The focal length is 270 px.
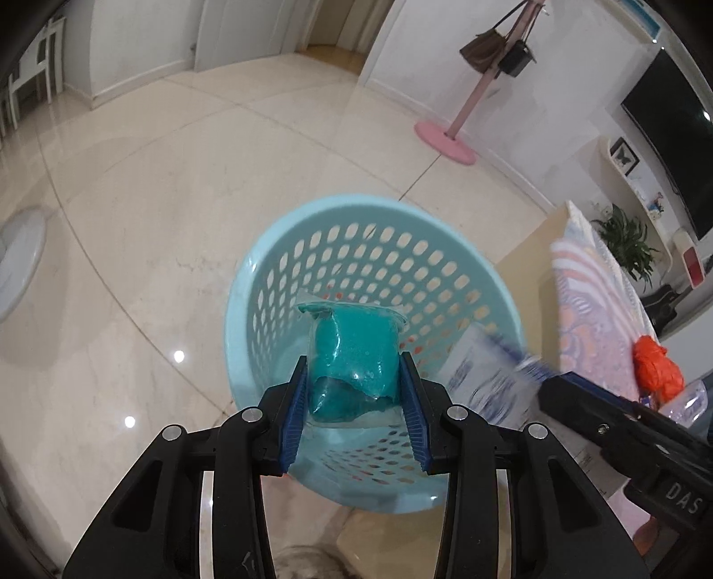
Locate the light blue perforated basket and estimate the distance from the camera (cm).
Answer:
[446,232], 27.3 cm

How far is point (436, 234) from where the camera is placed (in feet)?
0.914

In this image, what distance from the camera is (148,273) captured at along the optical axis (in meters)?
0.458

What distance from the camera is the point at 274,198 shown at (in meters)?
0.665

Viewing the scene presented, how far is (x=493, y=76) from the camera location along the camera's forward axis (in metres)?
0.871

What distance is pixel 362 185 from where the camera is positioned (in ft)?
2.653

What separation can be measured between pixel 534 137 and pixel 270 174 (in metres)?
1.423

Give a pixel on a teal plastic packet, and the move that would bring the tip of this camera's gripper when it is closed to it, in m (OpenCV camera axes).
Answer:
[354,356], offset (0.000, -0.011, -0.027)

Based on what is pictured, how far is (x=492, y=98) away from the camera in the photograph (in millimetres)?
1092

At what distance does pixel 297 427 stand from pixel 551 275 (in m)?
0.337

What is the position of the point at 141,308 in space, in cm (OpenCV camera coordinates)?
(-42.6, 2.8, 42.2)

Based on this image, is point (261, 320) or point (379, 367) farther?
point (261, 320)

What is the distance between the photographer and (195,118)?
0.746m

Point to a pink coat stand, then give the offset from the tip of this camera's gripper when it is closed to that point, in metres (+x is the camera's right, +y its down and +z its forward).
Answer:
[446,140], offset (0.464, -0.829, 1.078)

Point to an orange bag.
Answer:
(657, 368)

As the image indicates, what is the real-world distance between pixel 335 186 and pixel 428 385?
76.2cm

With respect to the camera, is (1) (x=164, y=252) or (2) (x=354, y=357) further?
(1) (x=164, y=252)

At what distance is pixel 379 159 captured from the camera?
926 millimetres

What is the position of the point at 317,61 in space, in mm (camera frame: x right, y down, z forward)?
(-292, -1723, 1473)

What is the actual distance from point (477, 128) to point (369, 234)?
1.505 metres

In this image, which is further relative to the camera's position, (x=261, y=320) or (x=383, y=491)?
(x=261, y=320)

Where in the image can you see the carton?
(486, 379)

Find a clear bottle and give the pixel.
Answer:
[689,403]
